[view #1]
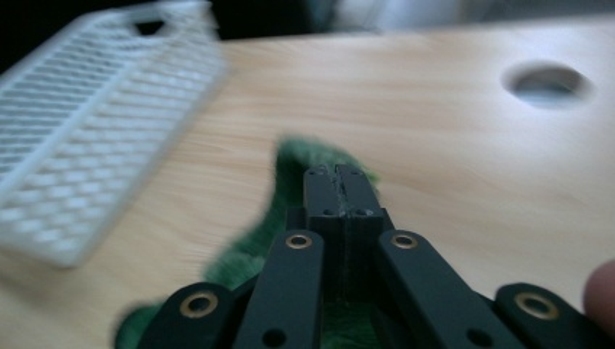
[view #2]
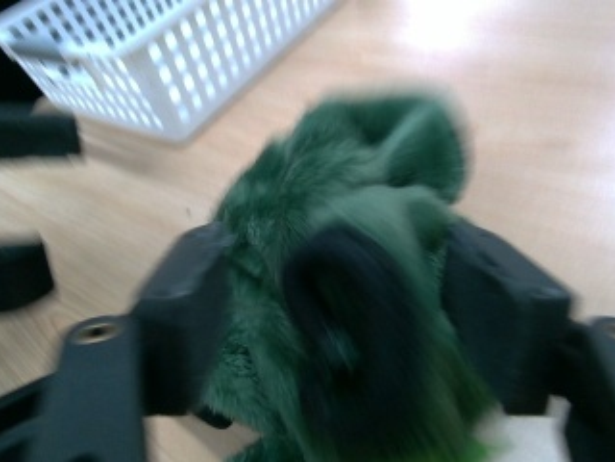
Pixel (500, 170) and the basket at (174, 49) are 22.2 centimetres apart.
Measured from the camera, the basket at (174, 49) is 28.1 centimetres away.
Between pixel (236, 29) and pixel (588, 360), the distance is 32.6 centimetres.
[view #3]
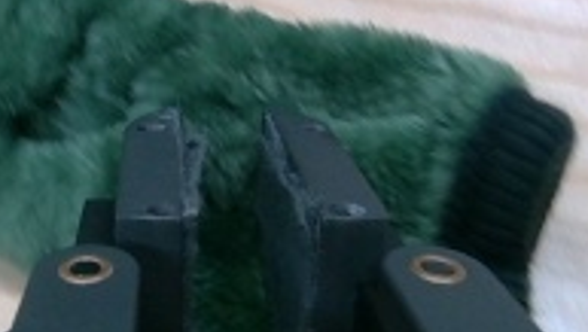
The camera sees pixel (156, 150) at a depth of 8.8 centimetres.
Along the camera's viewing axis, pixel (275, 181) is 8.9 centimetres out.
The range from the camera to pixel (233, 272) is 9.7 centimetres.
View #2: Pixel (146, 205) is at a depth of 28.2 centimetres.
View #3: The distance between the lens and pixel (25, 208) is 10.0 centimetres.
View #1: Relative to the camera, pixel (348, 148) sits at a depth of 25.6 centimetres.
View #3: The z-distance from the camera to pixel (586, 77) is 13.1 centimetres.
